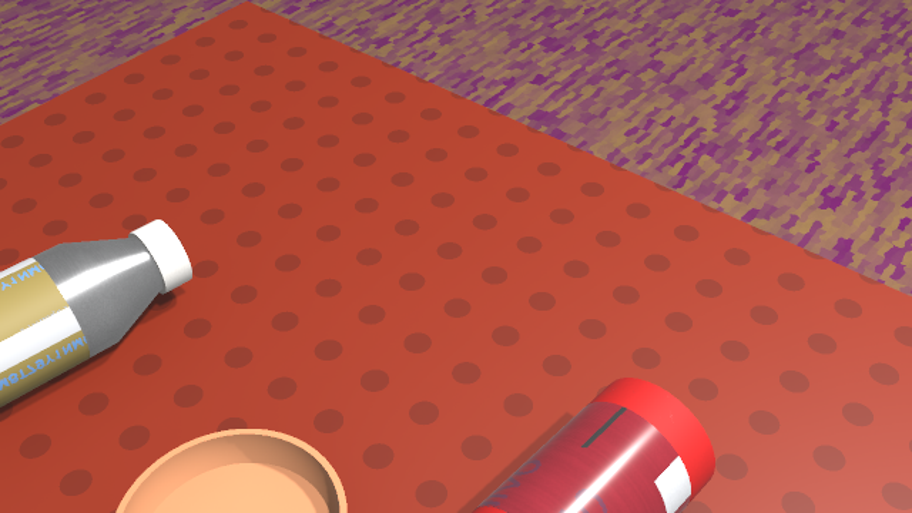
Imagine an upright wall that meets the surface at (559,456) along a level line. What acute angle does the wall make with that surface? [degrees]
64 degrees
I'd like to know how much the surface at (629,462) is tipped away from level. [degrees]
20 degrees
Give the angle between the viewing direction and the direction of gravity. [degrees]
47 degrees
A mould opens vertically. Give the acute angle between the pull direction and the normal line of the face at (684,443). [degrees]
41 degrees
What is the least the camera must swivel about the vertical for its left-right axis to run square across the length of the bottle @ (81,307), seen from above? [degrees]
49 degrees
